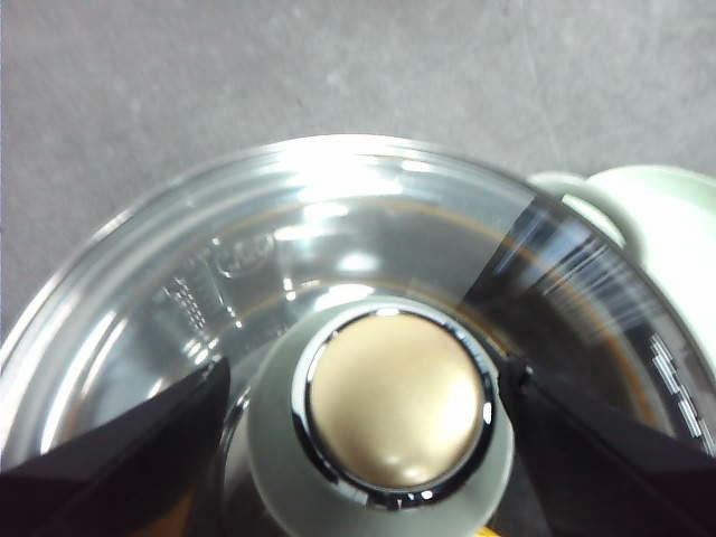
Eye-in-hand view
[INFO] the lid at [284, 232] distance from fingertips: 4.1 inches
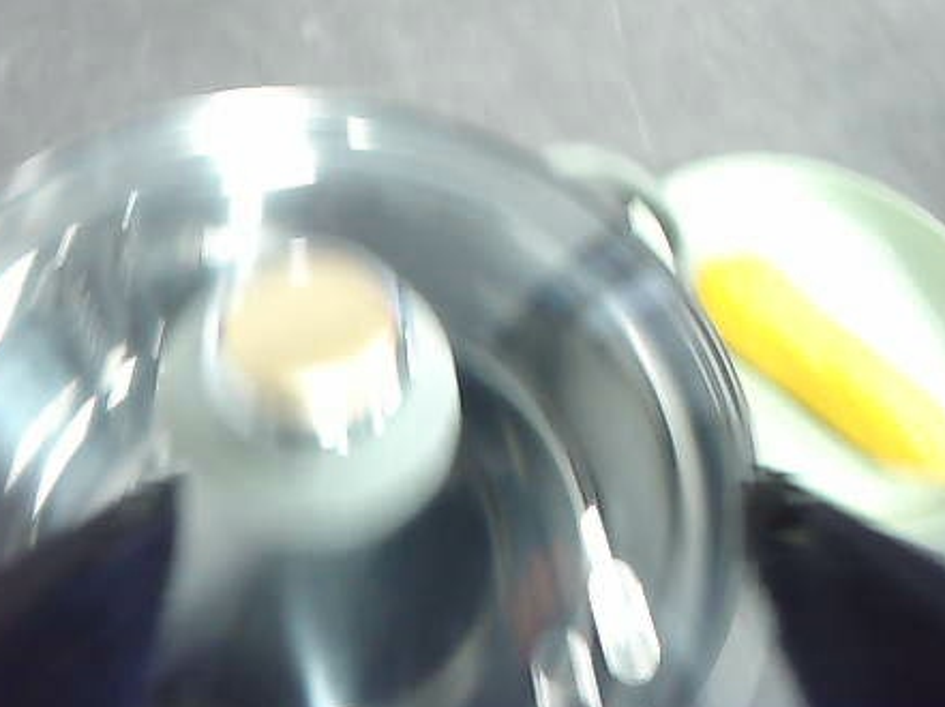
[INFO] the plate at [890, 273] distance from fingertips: 16.2 inches
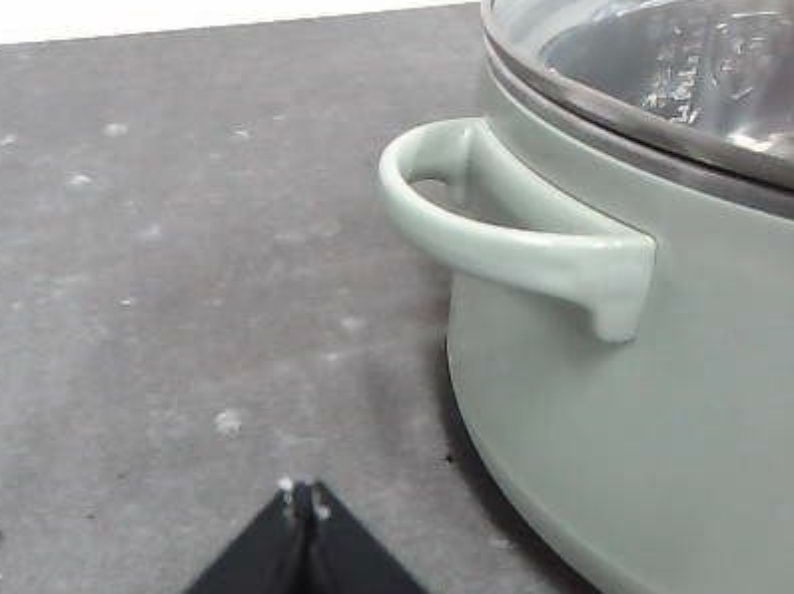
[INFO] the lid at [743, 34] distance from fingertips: 10.5 inches
